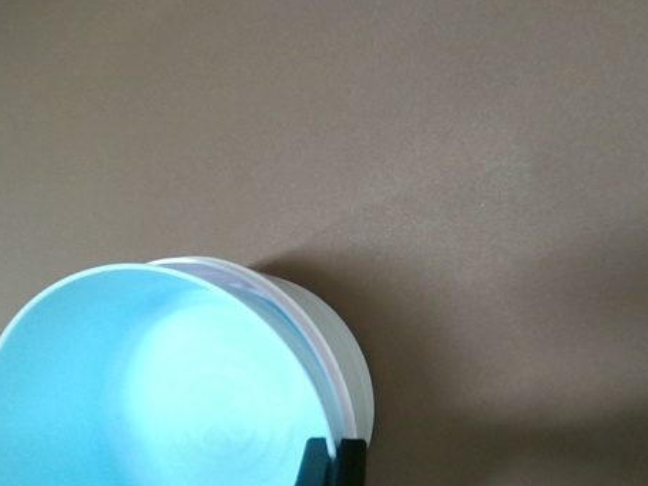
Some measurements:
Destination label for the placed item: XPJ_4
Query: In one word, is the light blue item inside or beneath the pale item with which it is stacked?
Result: Inside
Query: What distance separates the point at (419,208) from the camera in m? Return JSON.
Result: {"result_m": 0.208}
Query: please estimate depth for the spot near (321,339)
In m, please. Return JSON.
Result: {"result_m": 0.169}
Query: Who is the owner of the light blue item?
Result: The photo cannot show that.
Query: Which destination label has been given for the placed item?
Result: The label is XPJ_4.
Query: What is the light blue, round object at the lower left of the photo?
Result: It is an open container resembling a bowl or cup.
